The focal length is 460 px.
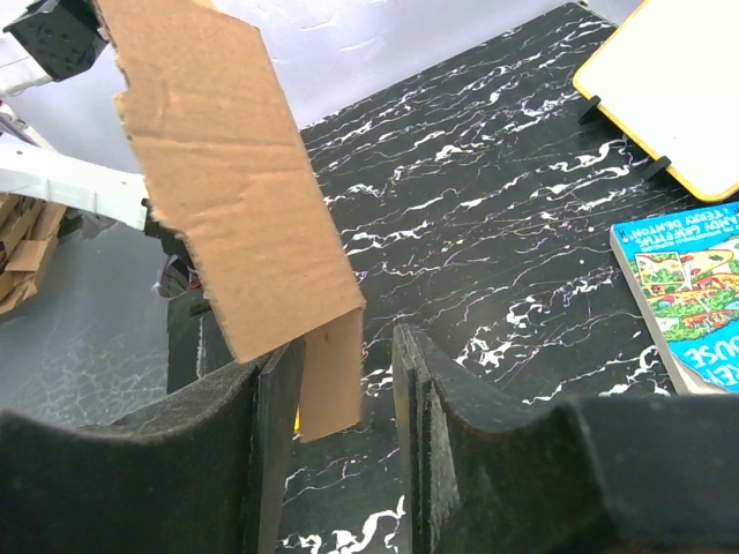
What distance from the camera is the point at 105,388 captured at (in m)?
0.65

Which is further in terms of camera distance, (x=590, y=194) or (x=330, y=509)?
(x=590, y=194)

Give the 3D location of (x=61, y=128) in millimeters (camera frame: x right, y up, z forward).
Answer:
(-562, 278, 818)

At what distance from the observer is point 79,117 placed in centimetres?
81.1

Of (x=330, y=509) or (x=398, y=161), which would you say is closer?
(x=330, y=509)

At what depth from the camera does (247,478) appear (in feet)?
0.31

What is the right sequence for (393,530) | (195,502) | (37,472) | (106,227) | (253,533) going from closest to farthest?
(37,472), (195,502), (253,533), (393,530), (106,227)

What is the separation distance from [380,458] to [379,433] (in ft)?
0.09

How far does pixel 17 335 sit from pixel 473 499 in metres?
0.98

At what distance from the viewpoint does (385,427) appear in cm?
47.0

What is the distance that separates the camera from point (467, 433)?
0.204ft

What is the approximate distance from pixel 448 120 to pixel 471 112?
0.126 feet

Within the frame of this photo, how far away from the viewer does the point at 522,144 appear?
650 mm

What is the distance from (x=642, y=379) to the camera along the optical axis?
414 millimetres

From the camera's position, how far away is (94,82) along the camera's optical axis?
0.78 meters

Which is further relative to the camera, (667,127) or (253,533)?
(667,127)

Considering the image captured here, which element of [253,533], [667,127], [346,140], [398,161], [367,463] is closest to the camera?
[253,533]

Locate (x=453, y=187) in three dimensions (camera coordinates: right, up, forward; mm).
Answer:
(118, 133, 647)

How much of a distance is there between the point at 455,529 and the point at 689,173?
0.56 m

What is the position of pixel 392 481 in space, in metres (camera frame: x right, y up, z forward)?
(0.021, -0.193, 0.435)

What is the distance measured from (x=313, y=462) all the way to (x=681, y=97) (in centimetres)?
58.4

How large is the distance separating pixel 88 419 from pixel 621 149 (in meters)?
0.80

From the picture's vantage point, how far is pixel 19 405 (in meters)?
0.69
